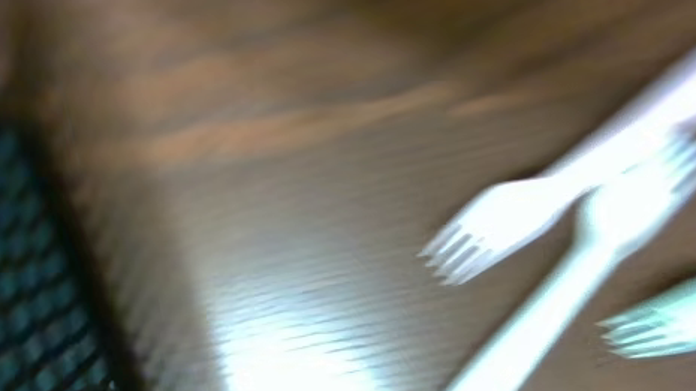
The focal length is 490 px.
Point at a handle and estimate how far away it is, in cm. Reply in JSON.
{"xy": [481, 390], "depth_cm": 23.0}
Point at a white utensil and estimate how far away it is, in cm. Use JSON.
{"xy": [630, 207], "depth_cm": 21.0}
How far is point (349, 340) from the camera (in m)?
0.226
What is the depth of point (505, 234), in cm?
21.4
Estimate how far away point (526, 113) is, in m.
0.203
